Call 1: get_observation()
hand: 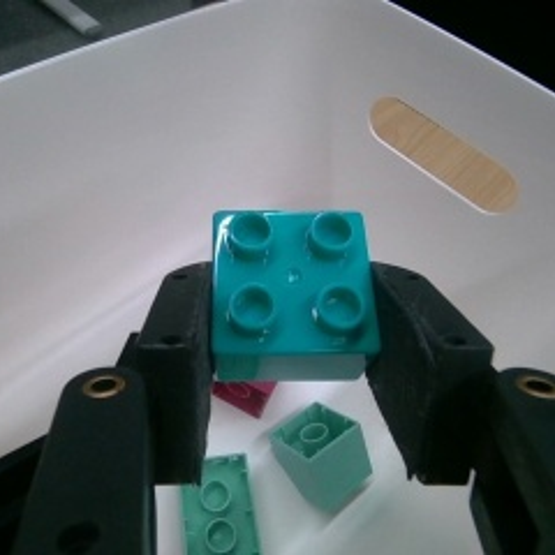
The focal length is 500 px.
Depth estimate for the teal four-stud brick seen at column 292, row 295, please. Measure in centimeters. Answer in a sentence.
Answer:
The image puts the teal four-stud brick seen at column 292, row 295 at a depth of 10 centimeters.
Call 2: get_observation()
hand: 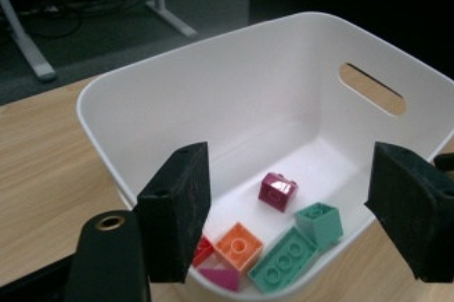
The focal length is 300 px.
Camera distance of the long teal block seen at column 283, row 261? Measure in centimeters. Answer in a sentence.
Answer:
The estimated depth of the long teal block seen at column 283, row 261 from the camera is 27 centimeters.
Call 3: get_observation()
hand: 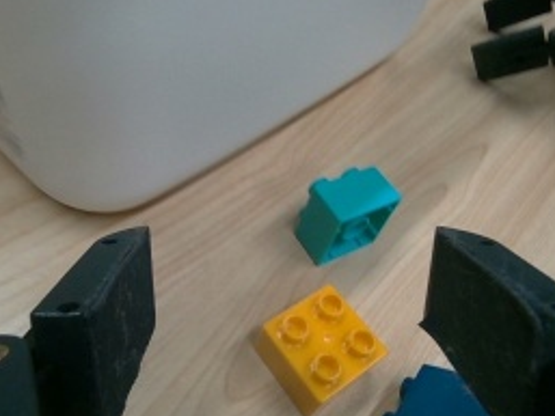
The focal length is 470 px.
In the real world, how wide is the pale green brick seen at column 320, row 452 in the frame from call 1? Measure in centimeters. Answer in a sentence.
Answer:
A grasp on the pale green brick seen at column 320, row 452 in the frame from call 1 requires a jaw opening of about 4 centimeters.
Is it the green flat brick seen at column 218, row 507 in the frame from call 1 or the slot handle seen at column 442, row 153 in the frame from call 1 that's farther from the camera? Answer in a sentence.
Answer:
Depth comparison of the green flat brick seen at column 218, row 507 in the frame from call 1 and the slot handle seen at column 442, row 153 in the frame from call 1: the farther is the slot handle.
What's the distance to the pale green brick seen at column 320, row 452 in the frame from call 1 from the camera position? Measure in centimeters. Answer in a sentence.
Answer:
Relative to the camera, the pale green brick seen at column 320, row 452 in the frame from call 1 sits at a depth of 22 centimeters.
